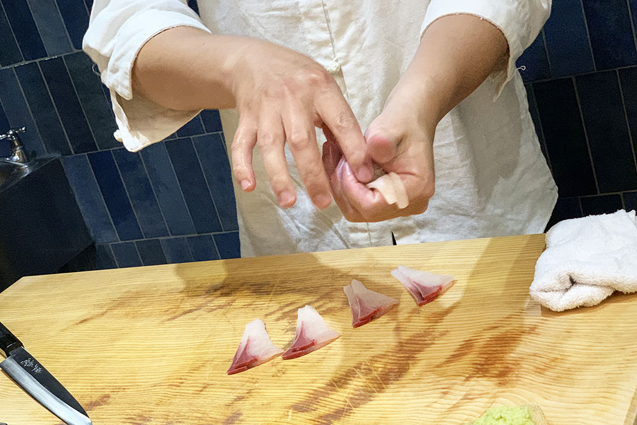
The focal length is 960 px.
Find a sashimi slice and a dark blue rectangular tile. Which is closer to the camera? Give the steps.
Sashimi slice: at (423, 284), depth ≈ 96.3 cm
Dark blue rectangular tile: at (565, 137), depth ≈ 145.5 cm
Comparison: 96.3 < 145.5
Answer: sashimi slice
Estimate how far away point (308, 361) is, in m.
0.92
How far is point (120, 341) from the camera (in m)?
1.05
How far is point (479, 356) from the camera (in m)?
0.86
